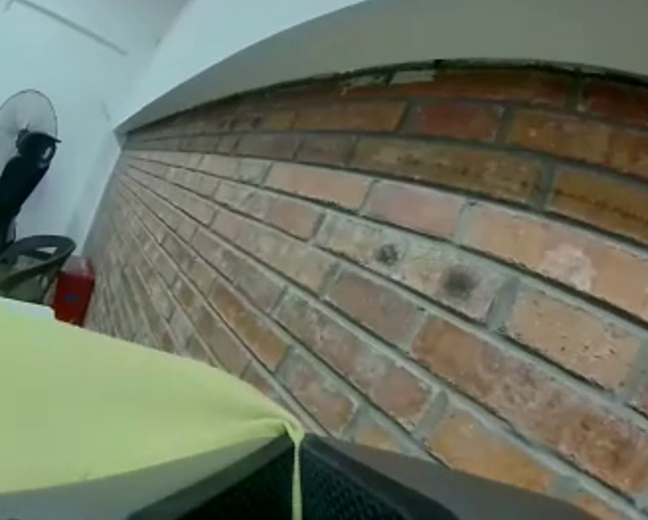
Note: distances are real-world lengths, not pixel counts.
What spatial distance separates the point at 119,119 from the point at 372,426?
2.805 m

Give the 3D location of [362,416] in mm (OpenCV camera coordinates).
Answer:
(42, 159, 281)

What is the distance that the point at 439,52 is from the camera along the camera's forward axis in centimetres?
30.1

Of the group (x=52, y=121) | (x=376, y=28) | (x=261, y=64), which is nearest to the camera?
(x=376, y=28)

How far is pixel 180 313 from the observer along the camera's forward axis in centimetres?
59.7

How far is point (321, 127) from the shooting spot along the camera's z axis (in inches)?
18.97

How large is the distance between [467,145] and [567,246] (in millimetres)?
150

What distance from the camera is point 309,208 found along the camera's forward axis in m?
0.435

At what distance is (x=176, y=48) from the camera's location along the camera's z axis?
3.779 ft

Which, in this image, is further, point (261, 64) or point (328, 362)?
point (261, 64)

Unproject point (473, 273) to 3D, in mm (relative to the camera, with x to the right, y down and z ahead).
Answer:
(138, 11, 264)

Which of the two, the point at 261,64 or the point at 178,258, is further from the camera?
the point at 178,258

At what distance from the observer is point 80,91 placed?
6.839 ft

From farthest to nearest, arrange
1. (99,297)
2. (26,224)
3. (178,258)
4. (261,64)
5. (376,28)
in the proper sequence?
(26,224)
(99,297)
(178,258)
(261,64)
(376,28)

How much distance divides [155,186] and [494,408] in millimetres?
1230

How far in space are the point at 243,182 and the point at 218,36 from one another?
1.362 feet

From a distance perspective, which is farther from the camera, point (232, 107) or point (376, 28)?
point (232, 107)

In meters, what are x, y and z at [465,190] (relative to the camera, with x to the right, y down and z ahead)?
(0.145, -0.072, 0.295)

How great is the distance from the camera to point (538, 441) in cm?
18.3

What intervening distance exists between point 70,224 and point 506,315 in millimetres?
3349

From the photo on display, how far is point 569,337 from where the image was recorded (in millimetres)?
197

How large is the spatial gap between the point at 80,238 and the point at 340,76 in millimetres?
3081

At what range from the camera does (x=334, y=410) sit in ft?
0.993
